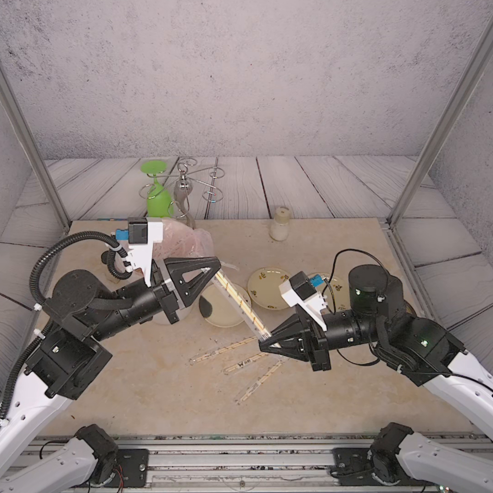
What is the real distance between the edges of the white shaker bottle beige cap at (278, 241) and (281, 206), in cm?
13.1
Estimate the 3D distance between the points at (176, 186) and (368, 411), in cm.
73.8
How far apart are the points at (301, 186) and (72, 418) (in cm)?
94.7
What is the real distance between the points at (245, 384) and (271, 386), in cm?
6.4
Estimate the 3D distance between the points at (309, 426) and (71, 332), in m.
0.639
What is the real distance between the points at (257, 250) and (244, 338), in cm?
32.9
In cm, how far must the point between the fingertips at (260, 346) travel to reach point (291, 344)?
5.5
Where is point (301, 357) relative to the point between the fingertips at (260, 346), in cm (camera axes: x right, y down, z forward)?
6.4, 1.1, -1.9
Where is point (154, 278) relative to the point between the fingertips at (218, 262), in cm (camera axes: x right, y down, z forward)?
-8.8, 2.0, -4.8
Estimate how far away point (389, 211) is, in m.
1.246
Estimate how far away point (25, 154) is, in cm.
102.7
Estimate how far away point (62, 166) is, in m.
1.100
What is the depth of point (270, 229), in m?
1.184
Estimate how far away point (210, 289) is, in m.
1.027
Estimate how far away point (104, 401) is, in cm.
84.3
